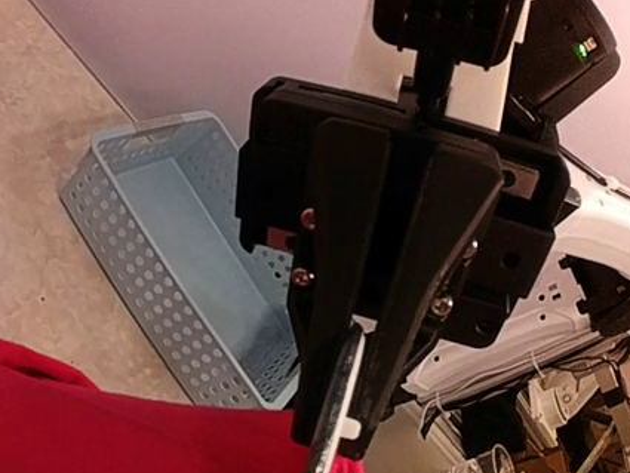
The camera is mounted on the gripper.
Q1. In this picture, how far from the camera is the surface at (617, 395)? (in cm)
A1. 69.2

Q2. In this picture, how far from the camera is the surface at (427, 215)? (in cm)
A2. 11.9

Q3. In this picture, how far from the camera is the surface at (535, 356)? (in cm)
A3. 71.9

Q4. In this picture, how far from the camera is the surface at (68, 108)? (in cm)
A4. 52.4

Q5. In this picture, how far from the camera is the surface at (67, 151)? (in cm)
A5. 49.5

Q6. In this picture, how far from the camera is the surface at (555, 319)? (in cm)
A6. 44.3

